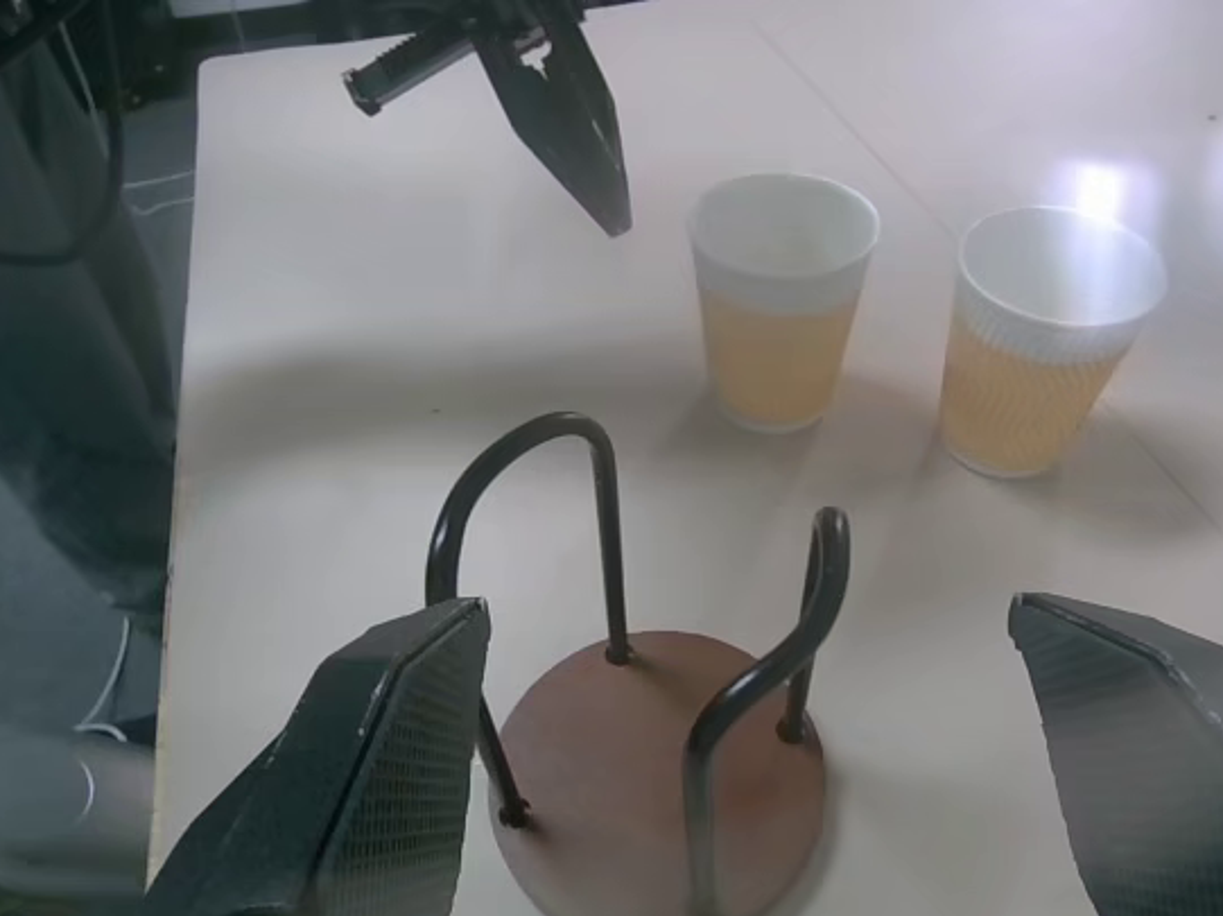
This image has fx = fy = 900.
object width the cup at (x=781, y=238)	0.06 metres
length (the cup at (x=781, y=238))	0.10 metres
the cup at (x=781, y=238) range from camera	0.35 metres
